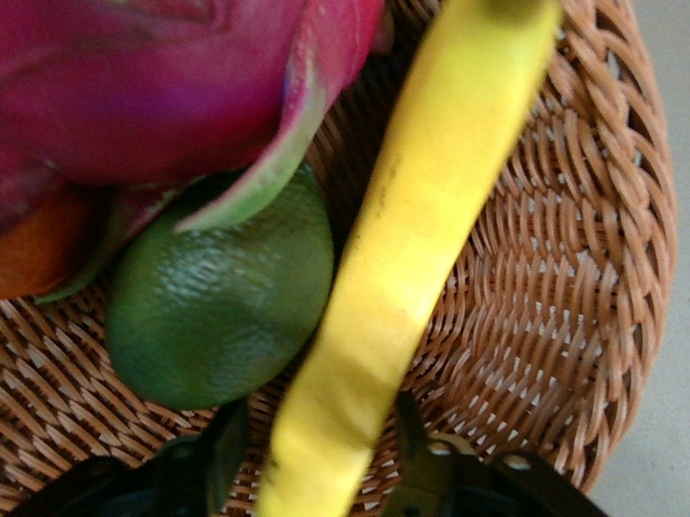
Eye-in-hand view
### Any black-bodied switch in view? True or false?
False

